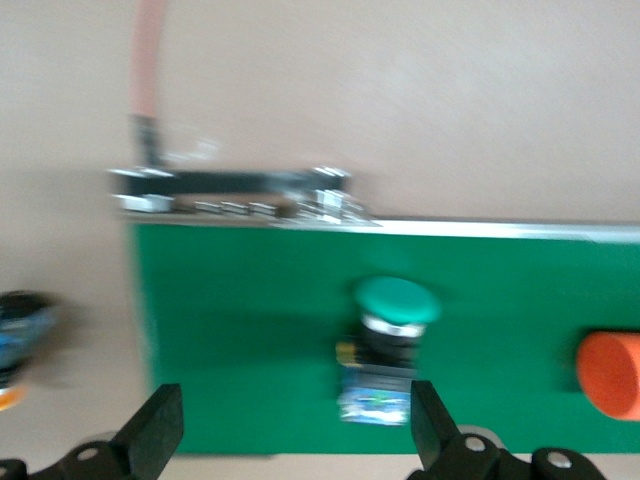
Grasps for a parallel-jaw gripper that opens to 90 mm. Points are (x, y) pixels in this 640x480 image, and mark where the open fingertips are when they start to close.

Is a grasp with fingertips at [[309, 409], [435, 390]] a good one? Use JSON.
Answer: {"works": true}

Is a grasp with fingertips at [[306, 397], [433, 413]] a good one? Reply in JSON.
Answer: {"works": true}

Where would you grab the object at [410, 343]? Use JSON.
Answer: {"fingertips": [[319, 358], [431, 367]]}

